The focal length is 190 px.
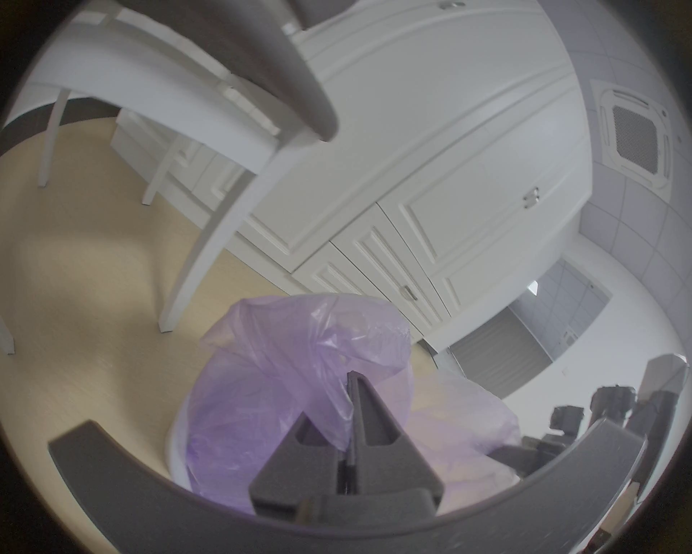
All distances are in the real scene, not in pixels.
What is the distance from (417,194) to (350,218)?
0.22 meters

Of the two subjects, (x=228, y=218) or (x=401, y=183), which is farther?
(x=401, y=183)

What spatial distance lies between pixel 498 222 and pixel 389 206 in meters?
0.50

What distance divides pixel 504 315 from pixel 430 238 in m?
6.84

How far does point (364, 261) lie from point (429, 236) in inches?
9.70

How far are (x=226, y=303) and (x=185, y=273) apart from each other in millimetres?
258

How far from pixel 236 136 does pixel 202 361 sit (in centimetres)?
38.5

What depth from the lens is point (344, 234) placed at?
56.6cm

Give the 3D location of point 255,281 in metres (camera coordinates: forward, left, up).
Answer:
(0.585, 0.298, -0.013)

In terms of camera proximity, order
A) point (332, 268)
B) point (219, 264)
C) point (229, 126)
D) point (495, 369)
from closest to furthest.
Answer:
1. point (229, 126)
2. point (219, 264)
3. point (332, 268)
4. point (495, 369)

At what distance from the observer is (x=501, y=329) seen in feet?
15.93

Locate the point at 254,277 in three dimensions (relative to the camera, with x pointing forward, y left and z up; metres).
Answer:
(0.589, 0.306, 0.000)

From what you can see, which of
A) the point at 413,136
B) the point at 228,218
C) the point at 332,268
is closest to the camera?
the point at 228,218

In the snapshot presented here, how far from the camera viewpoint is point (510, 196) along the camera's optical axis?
0.55 metres

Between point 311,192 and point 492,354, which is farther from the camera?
point 492,354

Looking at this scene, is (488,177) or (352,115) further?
(488,177)

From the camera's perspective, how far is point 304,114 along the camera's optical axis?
0.11 meters

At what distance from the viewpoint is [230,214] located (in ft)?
0.57

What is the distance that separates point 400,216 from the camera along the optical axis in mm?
553

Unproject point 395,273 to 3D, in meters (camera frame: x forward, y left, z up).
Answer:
(0.678, -0.186, 0.015)

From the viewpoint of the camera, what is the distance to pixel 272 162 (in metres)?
0.15

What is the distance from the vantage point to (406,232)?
58.9 centimetres

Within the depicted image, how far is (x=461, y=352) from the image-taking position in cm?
533.0
